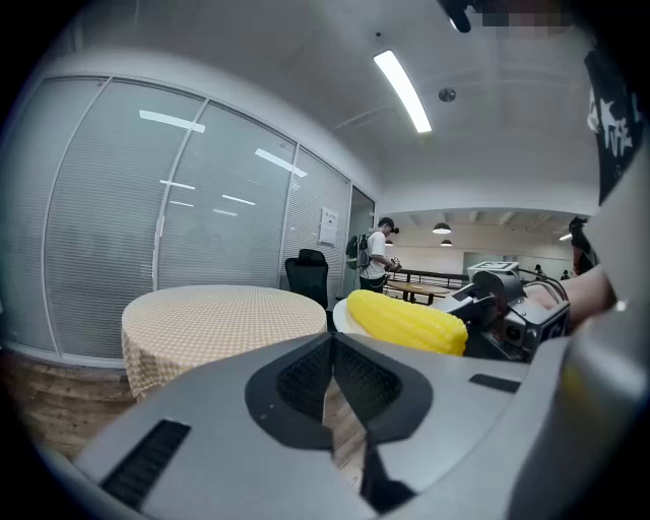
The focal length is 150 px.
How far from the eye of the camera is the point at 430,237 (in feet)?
10.666

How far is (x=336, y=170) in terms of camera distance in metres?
2.041

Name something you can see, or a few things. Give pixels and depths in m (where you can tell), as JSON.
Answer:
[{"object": "table", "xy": [212, 315], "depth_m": 0.525}, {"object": "person", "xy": [380, 251]}, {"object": "corn", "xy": [408, 321]}]

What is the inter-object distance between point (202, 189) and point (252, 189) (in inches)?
17.06

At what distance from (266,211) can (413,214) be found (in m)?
2.641

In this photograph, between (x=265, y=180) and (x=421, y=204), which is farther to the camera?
(x=421, y=204)

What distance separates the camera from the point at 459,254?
2.822m

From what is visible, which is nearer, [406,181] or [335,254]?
[335,254]

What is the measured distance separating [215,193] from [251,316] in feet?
3.495

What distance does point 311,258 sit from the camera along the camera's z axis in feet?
5.112

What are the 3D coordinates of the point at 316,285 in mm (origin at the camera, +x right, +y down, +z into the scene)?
(-115, 274, 1596)

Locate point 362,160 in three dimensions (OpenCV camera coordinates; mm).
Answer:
(639, -1827, 2513)

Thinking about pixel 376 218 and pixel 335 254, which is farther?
pixel 376 218

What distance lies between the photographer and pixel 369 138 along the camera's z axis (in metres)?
2.480

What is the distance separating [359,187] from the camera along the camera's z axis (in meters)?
2.477

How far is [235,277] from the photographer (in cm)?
121.1

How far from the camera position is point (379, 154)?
2918 millimetres

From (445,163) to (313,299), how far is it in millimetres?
3240
